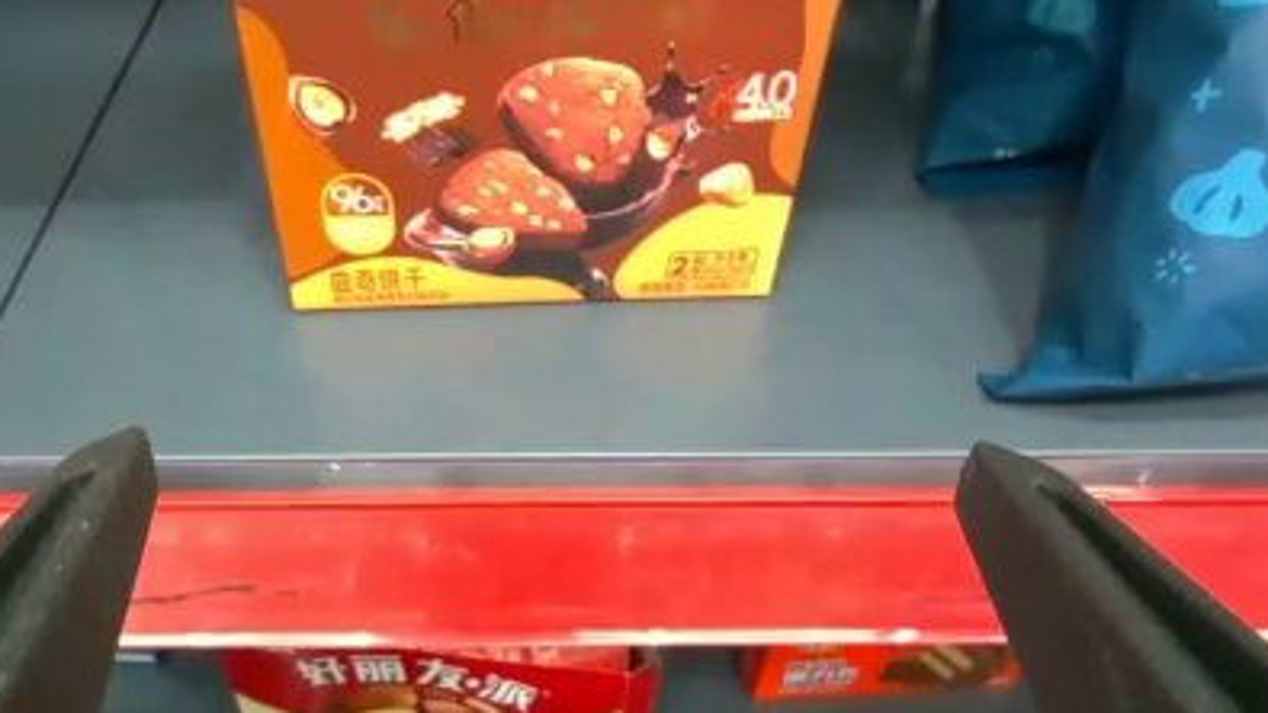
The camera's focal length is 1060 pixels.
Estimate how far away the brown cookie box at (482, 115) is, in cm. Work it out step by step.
Real size ≈ 13.3 cm
Edge pixels: (258, 115), (813, 115)
Apparent size = 813 - 258 = 555 px
Distance from the camera = focal length · real size / apparent size = 1060 · 13.3 / 555 = 25.4 cm
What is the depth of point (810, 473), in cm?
25.5
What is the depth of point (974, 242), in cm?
31.1
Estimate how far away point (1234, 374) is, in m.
0.239
